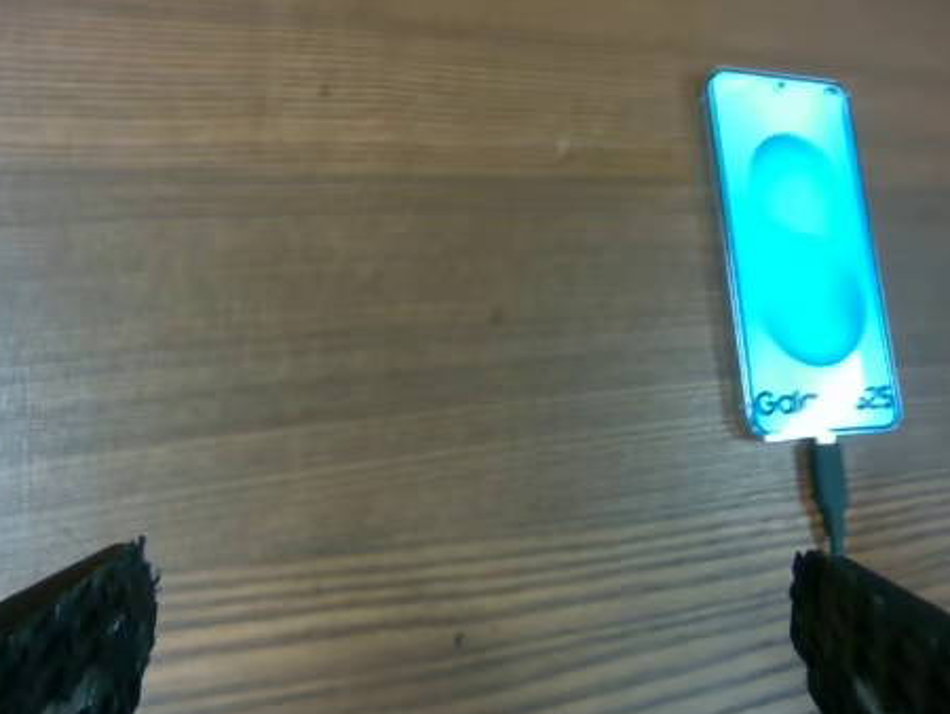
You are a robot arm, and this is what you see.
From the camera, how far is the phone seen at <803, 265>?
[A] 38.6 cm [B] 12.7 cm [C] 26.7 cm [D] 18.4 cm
C

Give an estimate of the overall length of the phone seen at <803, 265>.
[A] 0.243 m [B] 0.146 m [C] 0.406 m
B

